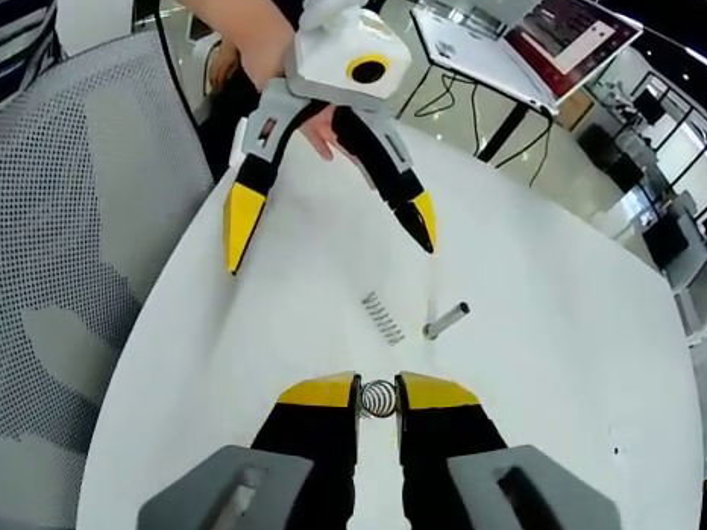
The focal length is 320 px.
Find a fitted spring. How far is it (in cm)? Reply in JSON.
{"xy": [372, 302], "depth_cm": 30.3}
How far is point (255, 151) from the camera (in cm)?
17.7
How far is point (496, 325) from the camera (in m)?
0.349
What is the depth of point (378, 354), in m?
0.272
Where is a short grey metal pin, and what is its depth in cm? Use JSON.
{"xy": [460, 310], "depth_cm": 26.1}
